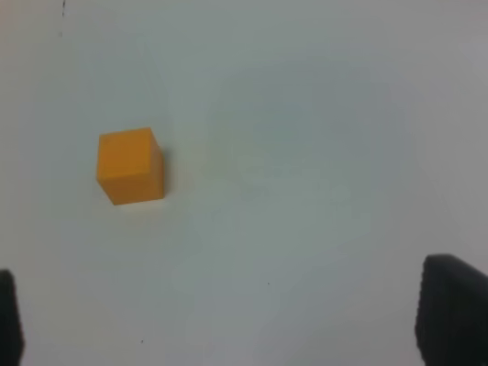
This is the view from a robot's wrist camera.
**Question:** Horizontal alignment with the orange cube at (131, 164) requires moving which way, left or right?
(A) right
(B) left
**Answer:** (B) left

**Question:** What is the forward (approach-axis) distance from the jaw tips to the orange cube at (131, 164)?
(A) 4 inches
(B) 9 inches
**Answer:** (B) 9 inches

